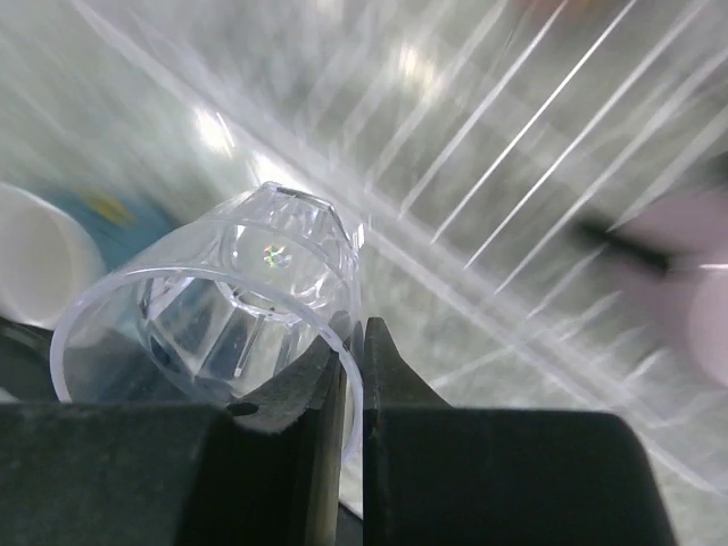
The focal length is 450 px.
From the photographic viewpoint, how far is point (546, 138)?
0.28 meters

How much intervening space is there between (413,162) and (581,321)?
0.16 meters

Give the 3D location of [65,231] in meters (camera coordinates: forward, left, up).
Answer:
(0.236, 0.163, 0.021)

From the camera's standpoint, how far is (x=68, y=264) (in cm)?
24.0

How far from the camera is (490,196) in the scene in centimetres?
29.6

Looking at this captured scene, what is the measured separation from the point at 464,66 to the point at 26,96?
12.37 inches

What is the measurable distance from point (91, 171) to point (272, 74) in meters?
0.16

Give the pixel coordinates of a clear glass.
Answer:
[216,296]

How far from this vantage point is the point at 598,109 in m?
0.27

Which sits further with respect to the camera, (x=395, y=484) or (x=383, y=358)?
(x=383, y=358)

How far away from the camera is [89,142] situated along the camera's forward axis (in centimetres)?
32.7

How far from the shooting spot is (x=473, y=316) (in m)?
0.32

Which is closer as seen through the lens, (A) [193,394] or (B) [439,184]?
(A) [193,394]

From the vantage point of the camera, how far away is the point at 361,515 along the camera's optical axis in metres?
0.07

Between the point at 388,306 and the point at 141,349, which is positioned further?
the point at 388,306

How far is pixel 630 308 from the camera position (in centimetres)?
30.4

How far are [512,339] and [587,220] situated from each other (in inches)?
3.82

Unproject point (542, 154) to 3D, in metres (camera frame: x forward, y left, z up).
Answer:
(0.284, -0.108, 0.074)
